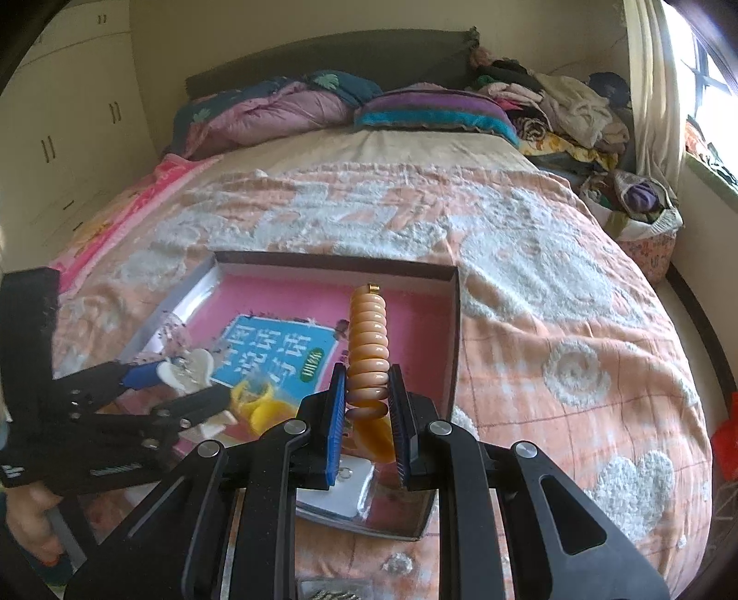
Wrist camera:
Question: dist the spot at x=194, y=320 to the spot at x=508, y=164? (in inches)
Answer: roughly 29.2 in

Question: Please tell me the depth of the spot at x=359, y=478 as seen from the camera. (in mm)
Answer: roughly 149 mm

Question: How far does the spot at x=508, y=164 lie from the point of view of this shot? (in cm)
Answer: roughly 59.4 cm

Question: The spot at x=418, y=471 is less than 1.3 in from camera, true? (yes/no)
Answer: no

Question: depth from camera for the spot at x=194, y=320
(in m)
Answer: roughly 0.289 m

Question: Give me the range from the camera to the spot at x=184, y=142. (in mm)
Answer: roughly 964 mm

